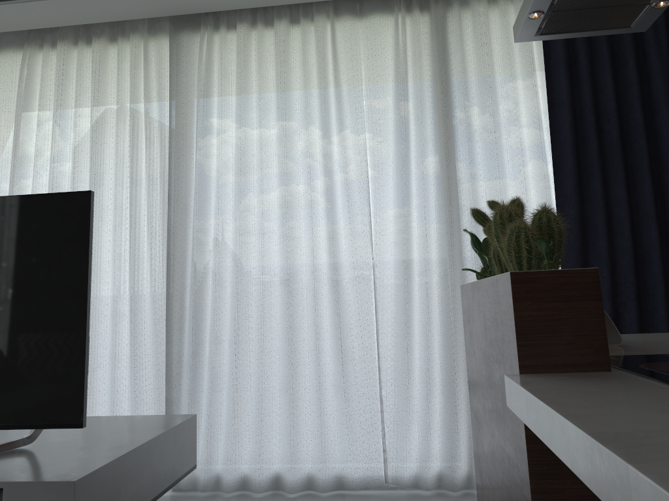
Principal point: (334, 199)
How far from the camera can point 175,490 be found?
2.95m

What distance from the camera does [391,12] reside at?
3.22 meters

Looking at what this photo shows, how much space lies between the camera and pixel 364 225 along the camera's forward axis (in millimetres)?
3014

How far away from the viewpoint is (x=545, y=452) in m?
1.12

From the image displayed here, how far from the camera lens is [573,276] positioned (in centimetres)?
117

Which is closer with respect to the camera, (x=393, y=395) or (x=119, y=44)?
(x=393, y=395)

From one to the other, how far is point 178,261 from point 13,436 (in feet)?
4.05

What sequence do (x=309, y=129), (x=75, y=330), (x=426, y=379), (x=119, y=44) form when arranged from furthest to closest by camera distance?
(x=119, y=44) → (x=309, y=129) → (x=426, y=379) → (x=75, y=330)

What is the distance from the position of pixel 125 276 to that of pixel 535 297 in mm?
2541

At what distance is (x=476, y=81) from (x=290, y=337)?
1.67m

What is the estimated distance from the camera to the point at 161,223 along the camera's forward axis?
10.4 feet

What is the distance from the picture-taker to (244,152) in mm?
3126

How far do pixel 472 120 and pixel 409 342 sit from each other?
1208 mm

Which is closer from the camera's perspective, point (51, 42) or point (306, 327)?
point (306, 327)

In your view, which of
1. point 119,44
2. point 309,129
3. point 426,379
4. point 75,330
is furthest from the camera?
point 119,44

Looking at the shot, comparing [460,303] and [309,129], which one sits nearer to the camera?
[460,303]

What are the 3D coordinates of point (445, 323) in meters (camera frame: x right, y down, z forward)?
(0.56, 0.62, 2.89)

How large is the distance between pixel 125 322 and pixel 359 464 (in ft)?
4.71

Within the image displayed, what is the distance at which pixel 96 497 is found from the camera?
1533 millimetres

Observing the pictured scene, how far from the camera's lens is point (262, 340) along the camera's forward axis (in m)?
2.96

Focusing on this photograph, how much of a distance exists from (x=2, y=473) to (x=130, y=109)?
2148mm

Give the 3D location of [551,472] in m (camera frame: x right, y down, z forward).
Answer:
(0.42, 0.53, 1.11)

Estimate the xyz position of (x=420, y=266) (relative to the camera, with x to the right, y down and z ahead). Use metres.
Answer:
(0.44, 0.35, 2.97)
